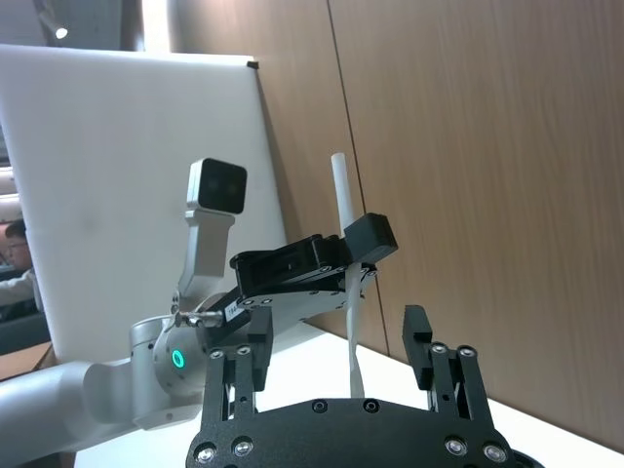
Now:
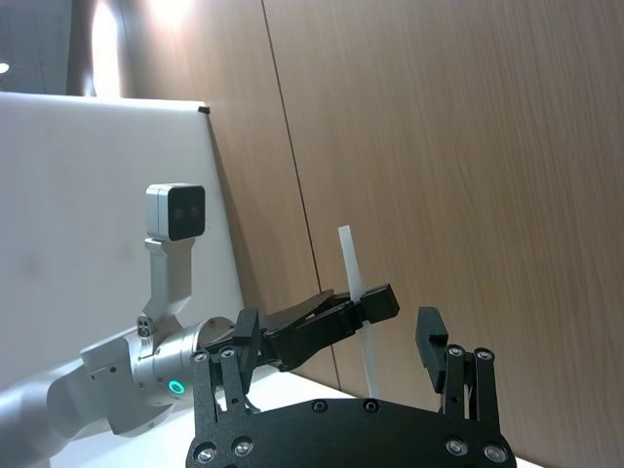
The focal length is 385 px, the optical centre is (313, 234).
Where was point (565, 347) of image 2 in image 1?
out of view
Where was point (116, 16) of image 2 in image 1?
out of view
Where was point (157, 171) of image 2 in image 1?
[205, 129]
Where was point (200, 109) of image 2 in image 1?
[248, 64]
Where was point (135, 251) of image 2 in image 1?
[183, 210]
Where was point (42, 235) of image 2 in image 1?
[95, 191]
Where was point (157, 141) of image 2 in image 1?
[205, 98]
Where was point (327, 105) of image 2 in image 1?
[387, 53]
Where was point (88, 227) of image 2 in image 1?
[138, 185]
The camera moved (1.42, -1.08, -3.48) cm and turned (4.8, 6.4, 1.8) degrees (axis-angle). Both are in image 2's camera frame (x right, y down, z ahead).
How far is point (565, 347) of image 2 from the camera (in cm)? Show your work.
In image 1: out of view, so can't triangulate
Depth by eye ≈ 38.3 cm
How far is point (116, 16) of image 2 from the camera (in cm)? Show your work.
In image 1: out of view, so can't triangulate
Depth by eye ≈ 154.1 cm
